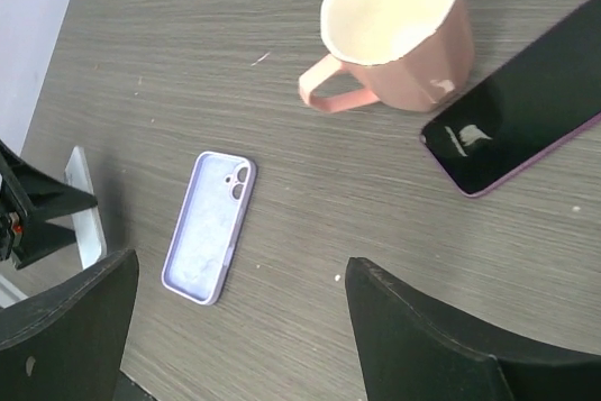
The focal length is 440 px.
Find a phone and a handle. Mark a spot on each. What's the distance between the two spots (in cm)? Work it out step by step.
Phone: at (544, 97), depth ≈ 29.6 cm
Handle: at (329, 65), depth ≈ 29.2 cm
Gap in the image plane ≈ 14.9 cm
Depth gap = 29.6 - 29.2 = 0.4 cm
Total distance = √(gap in the image plane² + depth gap²) = √(14.9² + 0.4²) = 14.9 cm
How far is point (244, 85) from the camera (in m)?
0.462
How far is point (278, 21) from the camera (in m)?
0.451
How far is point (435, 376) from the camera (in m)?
0.080
